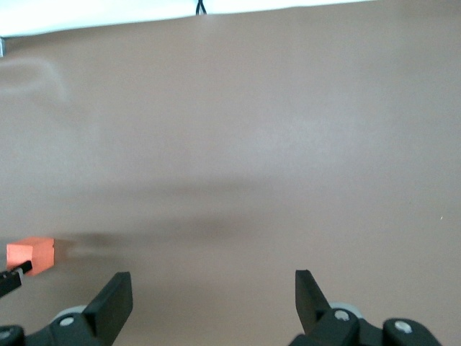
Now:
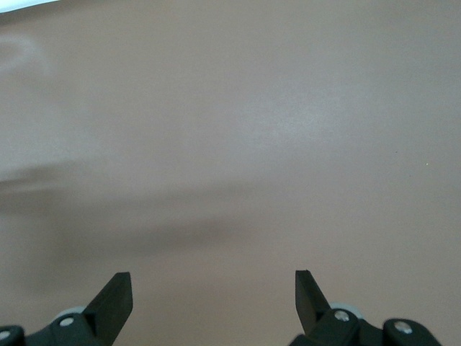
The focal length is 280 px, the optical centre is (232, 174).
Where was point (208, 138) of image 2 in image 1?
[217, 174]
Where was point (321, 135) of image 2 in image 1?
[332, 180]
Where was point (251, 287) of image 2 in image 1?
[250, 328]
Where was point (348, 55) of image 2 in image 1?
[365, 102]
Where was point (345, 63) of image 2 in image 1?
[361, 110]
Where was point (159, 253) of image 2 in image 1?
[159, 286]
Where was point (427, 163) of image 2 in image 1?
[440, 218]
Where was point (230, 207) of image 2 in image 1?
[234, 246]
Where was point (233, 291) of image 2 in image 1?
[231, 331]
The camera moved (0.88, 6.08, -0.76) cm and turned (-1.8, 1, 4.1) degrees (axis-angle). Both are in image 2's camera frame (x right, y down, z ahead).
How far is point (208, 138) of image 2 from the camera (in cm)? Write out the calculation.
In image 1: (217, 174)
Lens distortion: small
Corrected for the turn = (217, 174) rotated by (1.8, -1, -4.1) degrees = (212, 166)
Parallax in y = 166 - 138 = 28 px
Pixels from centre = 166 - 174 = -8 px
Depth = (focal length * move down - pixels from centre * move ahead) / parallax = (280 * 6.08 - (-8) * (-0.76)) / 28 = (1702.4 - 6.08) / 28 = 1696.32 / 28 = 60.6 cm
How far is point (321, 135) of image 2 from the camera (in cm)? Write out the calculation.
In image 1: (332, 180)
Lens distortion: small
Corrected for the turn = (332, 180) rotated by (1.8, -1, -4.1) degrees = (326, 164)
Parallax in y = 164 - 135 = 29 px
Pixels from centre = 164 - 174 = -10 px
Depth = (focal length * move down - pixels from centre * move ahead) / parallax = (280 * 6.08 - (-10) * (-0.76)) / 29 = (1702.4 - 7.6) / 29 = 1694.8 / 29 = 58.4 cm
